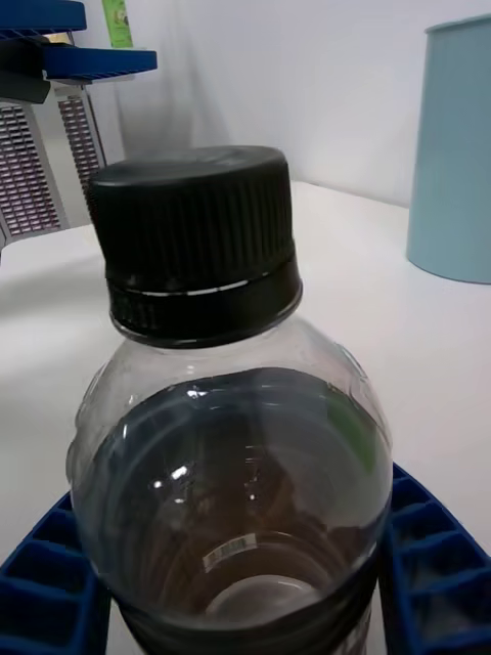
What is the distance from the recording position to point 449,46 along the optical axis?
1.088ft

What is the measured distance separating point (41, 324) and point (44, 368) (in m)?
0.089

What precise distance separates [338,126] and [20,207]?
2.785 m

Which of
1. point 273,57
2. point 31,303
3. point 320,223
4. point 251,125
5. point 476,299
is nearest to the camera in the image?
point 476,299

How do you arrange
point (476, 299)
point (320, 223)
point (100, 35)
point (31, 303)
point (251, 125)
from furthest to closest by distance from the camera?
point (100, 35) > point (251, 125) > point (320, 223) > point (31, 303) > point (476, 299)

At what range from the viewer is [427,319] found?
35.4 cm

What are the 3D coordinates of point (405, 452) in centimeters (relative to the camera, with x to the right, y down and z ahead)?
(9.6, 7.1, 23.3)

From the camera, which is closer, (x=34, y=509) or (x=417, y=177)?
(x=34, y=509)

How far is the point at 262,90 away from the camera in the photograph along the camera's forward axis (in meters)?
0.903

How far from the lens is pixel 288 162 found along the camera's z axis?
35.25 inches

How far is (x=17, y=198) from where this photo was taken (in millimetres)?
2800

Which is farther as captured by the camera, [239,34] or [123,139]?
[123,139]

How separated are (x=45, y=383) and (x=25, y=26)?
0.239m

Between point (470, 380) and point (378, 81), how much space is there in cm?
54.2

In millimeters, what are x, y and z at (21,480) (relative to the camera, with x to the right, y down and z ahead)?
(-133, 91, 241)

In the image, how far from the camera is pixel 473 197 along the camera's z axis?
364 mm

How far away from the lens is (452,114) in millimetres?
348

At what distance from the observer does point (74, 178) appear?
1.212 metres

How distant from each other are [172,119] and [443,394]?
1.502 metres

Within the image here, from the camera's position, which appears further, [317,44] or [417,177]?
[317,44]

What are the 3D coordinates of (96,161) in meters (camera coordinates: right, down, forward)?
(-1.049, -1.231, 2.899)

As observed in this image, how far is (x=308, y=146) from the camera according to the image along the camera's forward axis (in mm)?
821

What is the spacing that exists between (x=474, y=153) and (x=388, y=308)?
15.3 cm
